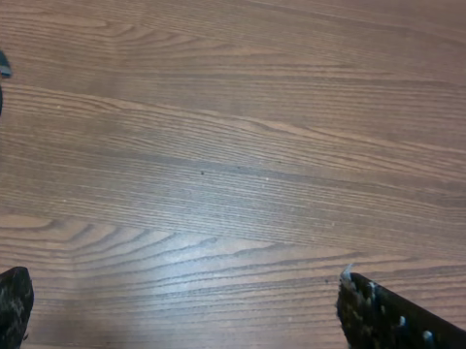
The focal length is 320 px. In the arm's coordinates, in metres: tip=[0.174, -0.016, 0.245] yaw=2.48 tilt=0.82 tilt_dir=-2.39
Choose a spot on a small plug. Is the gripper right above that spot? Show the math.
Small plug: at (1, 62)
Spot straight below the gripper: (147, 289)
Gap right in the picture ≈ -0.193 m
Gap up in the picture ≈ 0.261 m
Picture right, in the arm's axes = (cos(yaw), sin(yaw)) = (cos(2.48), sin(2.48)) = (-0.789, 0.614)
Picture up, in the arm's axes = (-sin(yaw), cos(yaw)) = (-0.614, -0.789)
Move = gap right * picture right + gap up * picture up = -0.193 * (-0.789, 0.614) + 0.261 * (-0.614, -0.789) = (-0.008, -0.324) m
Goal = tip + move = (0.174, -0.016) + (-0.008, -0.324) = (0.166, -0.340) m
Distance to move = sqrt((-0.008)^2 + (-0.324)^2) = 0.324 m
Lined up (within 0.02 m)? 0.324 >= 0.02, so no
